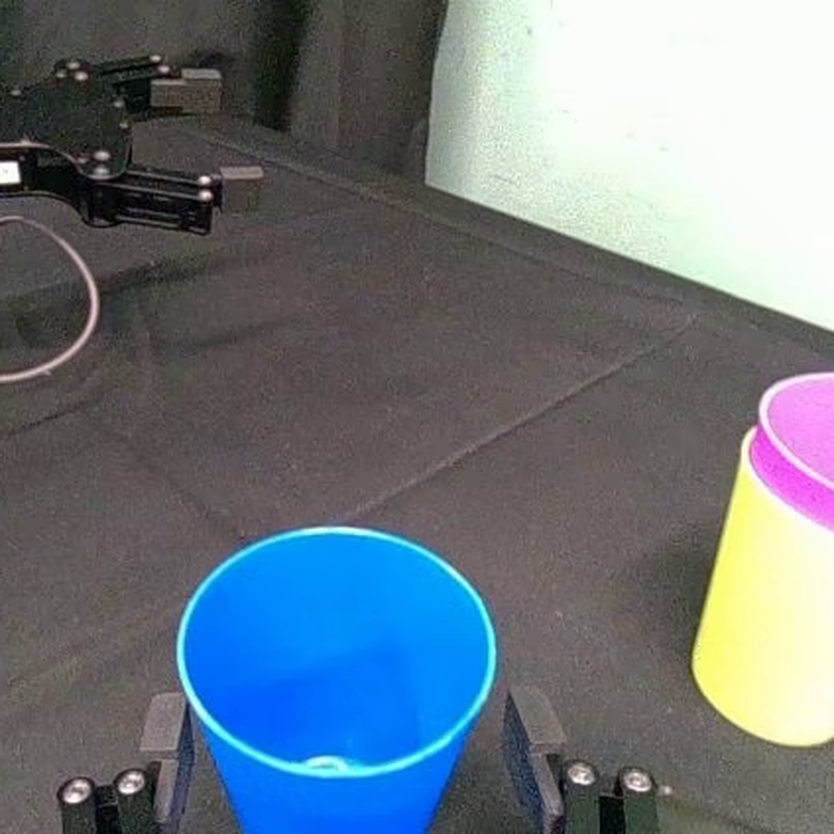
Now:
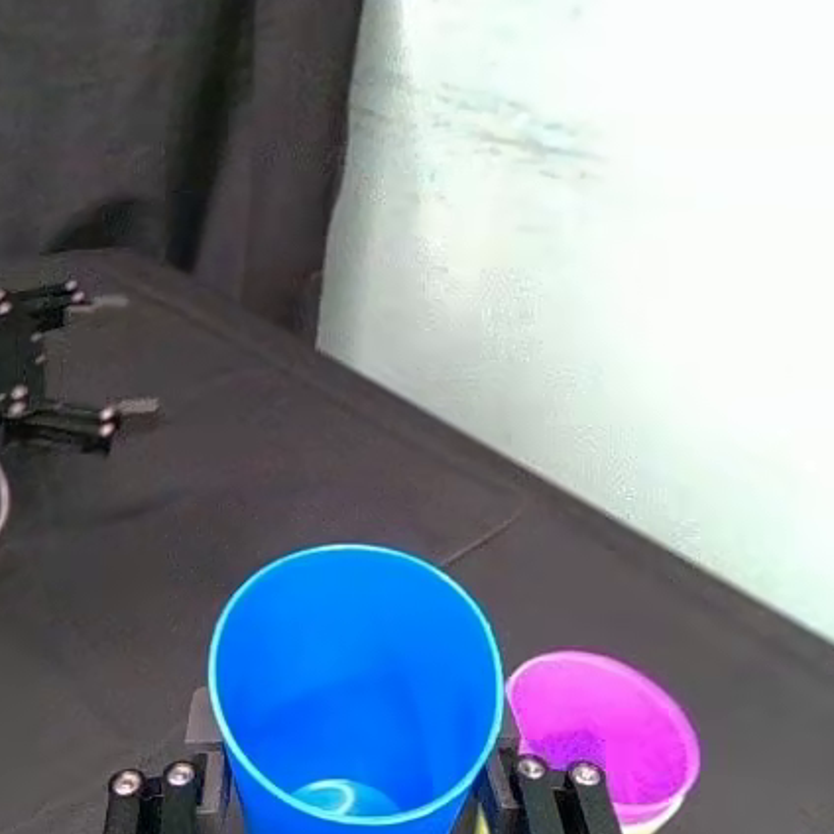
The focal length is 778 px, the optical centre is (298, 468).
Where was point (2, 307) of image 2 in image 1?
[79, 75]
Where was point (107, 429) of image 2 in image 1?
[205, 195]
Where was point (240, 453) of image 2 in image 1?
[352, 279]
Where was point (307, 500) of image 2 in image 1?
[433, 319]
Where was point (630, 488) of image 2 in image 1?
hidden
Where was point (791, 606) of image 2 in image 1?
out of view
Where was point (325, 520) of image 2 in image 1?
[456, 336]
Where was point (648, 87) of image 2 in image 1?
out of view
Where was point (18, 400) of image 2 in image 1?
[103, 162]
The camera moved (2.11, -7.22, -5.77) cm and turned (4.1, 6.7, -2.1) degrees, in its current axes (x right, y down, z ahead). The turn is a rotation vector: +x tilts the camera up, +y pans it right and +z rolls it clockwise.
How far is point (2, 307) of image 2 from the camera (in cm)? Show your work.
Match in image 1: (79, 75)
Lens distortion: small
With the camera's turn undone = (79, 75) rotated by (-4.1, -6.7, 2.1) degrees = (0, 120)
Parallax in y = 120 - 307 = -187 px
Pixels from centre = 120 - 468 = -348 px
Depth = (focal length * move down - pixels from centre * move ahead) / parallax = (778 * (-7.22) - (-348) * (-5.77)) / (-187) = (-5617.16 - 2007.96) / (-187) = -7625.12 / (-187) = 40.8 cm
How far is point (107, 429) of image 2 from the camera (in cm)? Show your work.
Match in image 1: (205, 195)
Lens distortion: small
With the camera's turn undone = (205, 195) rotated by (-4.1, -6.7, 2.1) degrees = (123, 246)
Parallax in y = 246 - 429 = -183 px
Pixels from centre = 246 - 468 = -222 px
Depth = (focal length * move down - pixels from centre * move ahead) / parallax = (778 * (-7.22) - (-222) * (-5.77)) / (-183) = (-5617.16 - 1280.94) / (-183) = -6898.1 / (-183) = 37.7 cm
